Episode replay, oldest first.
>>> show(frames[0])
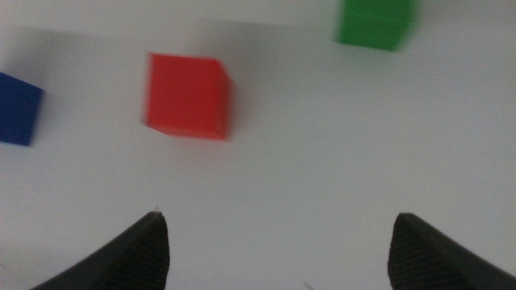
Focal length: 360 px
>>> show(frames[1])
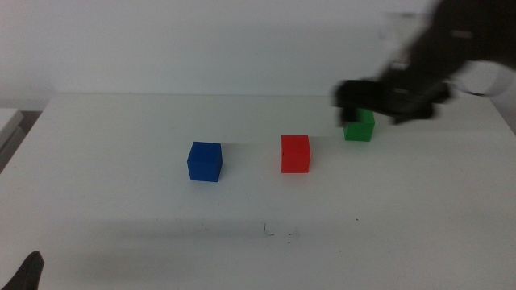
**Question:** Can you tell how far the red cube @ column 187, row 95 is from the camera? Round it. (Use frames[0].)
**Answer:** 10 inches.

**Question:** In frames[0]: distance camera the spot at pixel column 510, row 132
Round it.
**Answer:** 11 inches.

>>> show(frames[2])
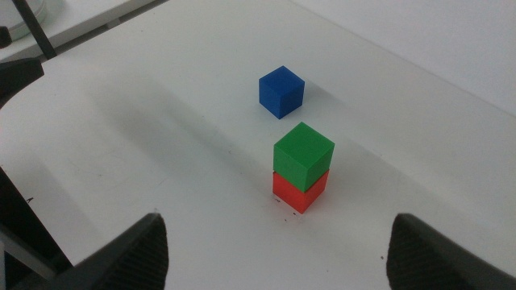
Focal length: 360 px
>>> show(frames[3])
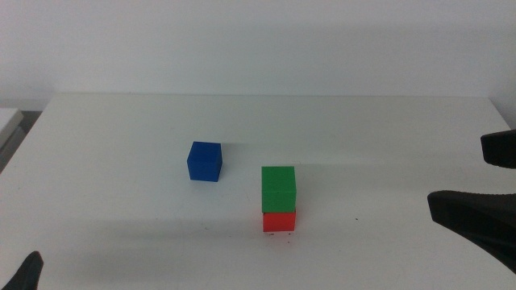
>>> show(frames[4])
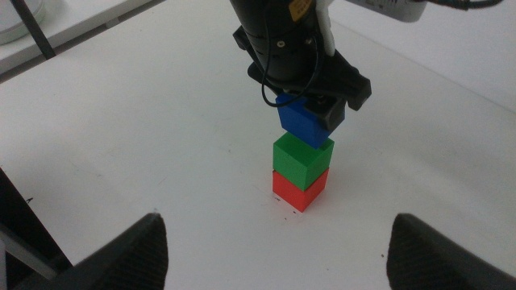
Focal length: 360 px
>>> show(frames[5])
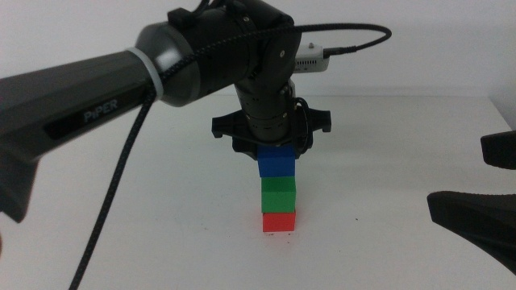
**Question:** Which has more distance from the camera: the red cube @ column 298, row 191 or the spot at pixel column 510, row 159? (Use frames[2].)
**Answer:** The spot at pixel column 510, row 159.

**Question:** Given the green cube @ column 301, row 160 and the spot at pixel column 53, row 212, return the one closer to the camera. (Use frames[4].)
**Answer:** The green cube @ column 301, row 160.

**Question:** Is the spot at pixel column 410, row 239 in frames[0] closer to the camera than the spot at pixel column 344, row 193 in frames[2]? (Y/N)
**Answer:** Y.

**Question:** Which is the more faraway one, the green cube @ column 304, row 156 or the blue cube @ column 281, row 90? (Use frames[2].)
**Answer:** The blue cube.

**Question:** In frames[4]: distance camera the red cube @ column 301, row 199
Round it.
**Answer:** 18 inches.

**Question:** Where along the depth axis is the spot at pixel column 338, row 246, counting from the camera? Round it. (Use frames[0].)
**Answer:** 11 inches.

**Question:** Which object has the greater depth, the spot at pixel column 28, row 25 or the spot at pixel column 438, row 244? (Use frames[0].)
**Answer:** The spot at pixel column 28, row 25.

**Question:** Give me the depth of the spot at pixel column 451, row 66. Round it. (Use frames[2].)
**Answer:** 24 inches.

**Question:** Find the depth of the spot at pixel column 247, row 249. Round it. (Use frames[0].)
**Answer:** 11 inches.

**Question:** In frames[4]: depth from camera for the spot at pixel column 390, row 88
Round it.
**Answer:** 25 inches.

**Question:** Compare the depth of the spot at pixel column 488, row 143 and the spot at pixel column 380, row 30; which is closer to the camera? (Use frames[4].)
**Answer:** The spot at pixel column 488, row 143.

